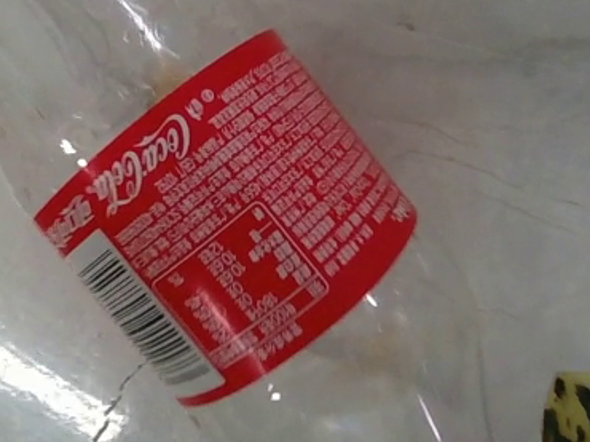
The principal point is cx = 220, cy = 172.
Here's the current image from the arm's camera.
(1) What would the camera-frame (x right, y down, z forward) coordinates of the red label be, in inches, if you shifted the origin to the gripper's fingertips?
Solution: (0.0, -1.1, 0.3)
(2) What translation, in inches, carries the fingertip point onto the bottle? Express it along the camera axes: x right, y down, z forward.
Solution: (-0.1, -1.2, 0.3)
